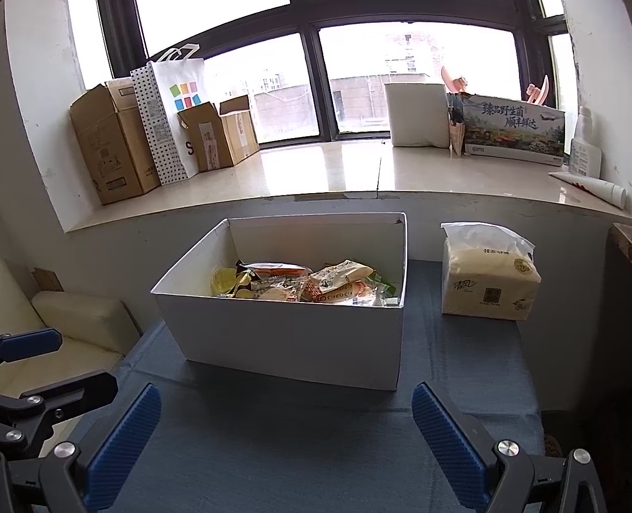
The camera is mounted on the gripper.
depth at the white open box at (294, 340) ... 29.9 cm
the tissue pack at (487, 276) depth ... 34.5 cm
deeper of the blue-clothed table at (289, 474) and the printed carton at (512, 125) ... the printed carton
sensor-to-spot at (272, 319) distance ... 29.0 cm
the printed carton at (512, 125) → the white open box at (294, 340) length ... 72.7 cm
the spot at (341, 506) z-depth ... 19.9 cm
